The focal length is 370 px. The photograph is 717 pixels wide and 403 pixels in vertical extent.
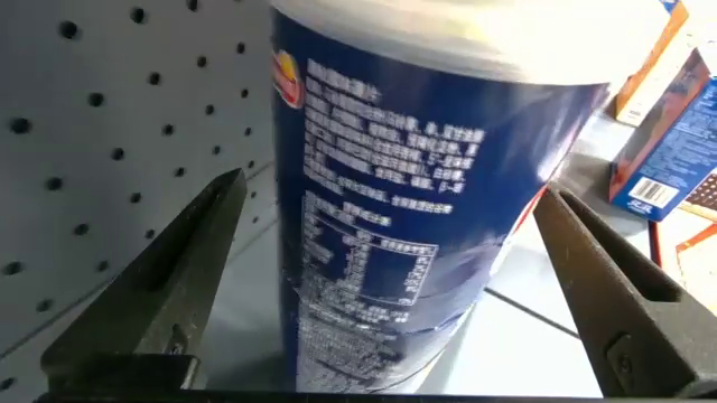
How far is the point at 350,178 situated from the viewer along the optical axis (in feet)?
0.215

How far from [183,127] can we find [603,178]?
16.26 inches

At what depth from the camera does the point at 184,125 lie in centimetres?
17.7

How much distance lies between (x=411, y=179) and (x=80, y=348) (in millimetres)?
65

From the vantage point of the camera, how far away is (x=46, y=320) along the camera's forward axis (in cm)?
15.7

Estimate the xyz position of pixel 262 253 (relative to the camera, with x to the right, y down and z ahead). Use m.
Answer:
(-0.067, 0.034, 0.261)

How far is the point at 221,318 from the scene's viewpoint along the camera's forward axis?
22.4 cm

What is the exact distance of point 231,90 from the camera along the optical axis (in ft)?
0.639

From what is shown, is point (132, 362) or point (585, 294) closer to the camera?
point (132, 362)

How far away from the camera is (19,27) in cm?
10.8

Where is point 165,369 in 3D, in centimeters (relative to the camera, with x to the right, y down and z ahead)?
(-3.3, 2.8, 6.2)

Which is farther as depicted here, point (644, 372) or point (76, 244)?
point (76, 244)

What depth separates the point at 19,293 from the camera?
0.142 meters

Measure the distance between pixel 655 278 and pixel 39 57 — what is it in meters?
0.183

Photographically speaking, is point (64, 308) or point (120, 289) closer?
point (120, 289)

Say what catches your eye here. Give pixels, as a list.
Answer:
- can [436,123]

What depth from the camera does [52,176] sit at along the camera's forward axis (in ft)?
0.439

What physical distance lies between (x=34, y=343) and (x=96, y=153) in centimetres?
8.7
